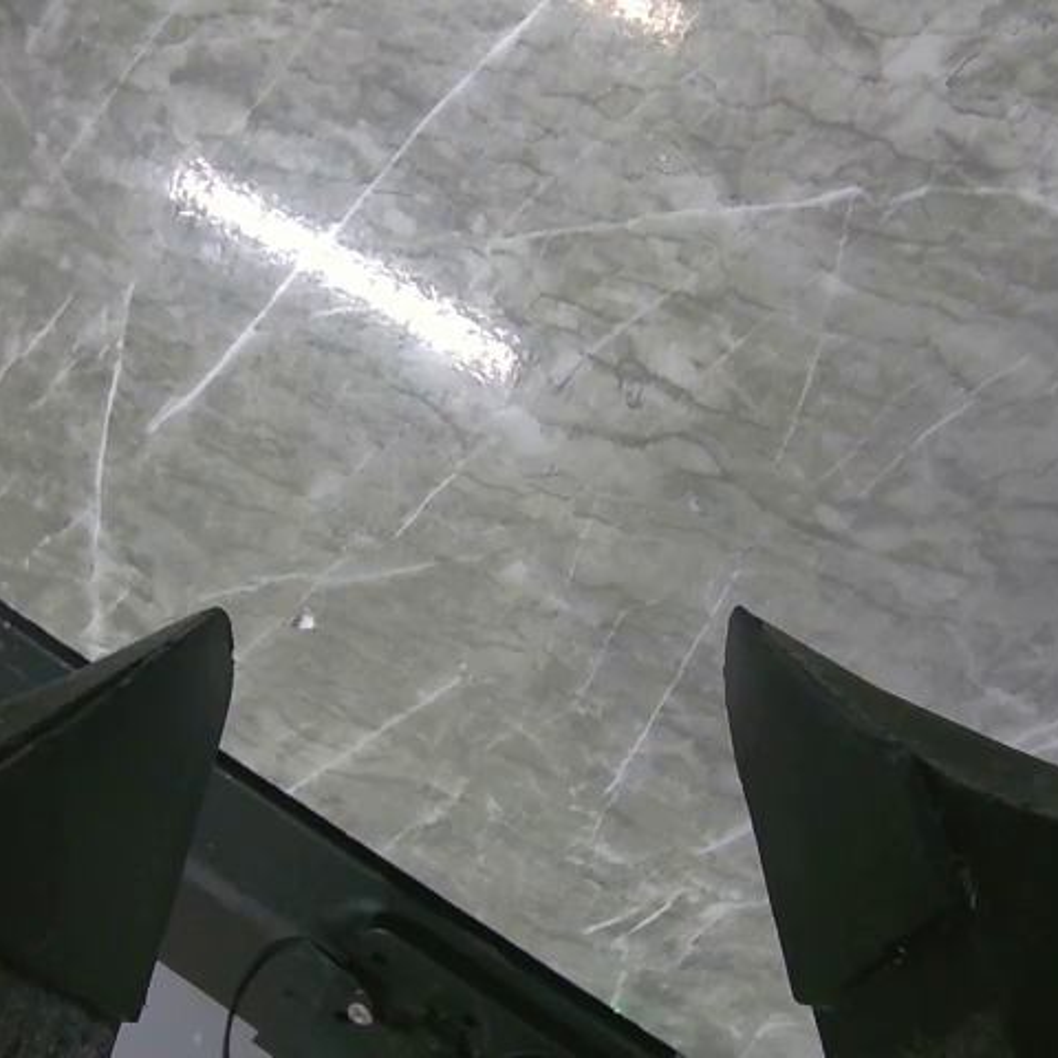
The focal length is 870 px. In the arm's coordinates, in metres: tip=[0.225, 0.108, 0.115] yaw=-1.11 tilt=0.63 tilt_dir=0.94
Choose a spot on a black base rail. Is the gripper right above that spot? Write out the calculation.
Black base rail: pixel (333, 882)
Where the gripper would land: (609, 477)
Gap right in the image ≈ -0.100 m
Gap up in the image ≈ -0.168 m
Image right, in the arm's axes = (cos(yaw), sin(yaw)) = (cos(-1.11), sin(-1.11)) = (0.445, -0.896)
Image up, in the arm's axes = (-sin(yaw), cos(yaw)) = (0.896, 0.445)
Move = gap right × image right + gap up × image up = -0.100 × (0.445, -0.896) + (-0.168) × (0.896, 0.445) = (-0.195, 0.015) m
New position = tip + move = (0.225, 0.108) + (-0.195, 0.015) = (0.030, 0.123) m
Length of the move = √((-0.195)² + 0.015²) = 0.196 m
Lined up (within 0.02 m)? 0.196 ≥ 0.02, so no
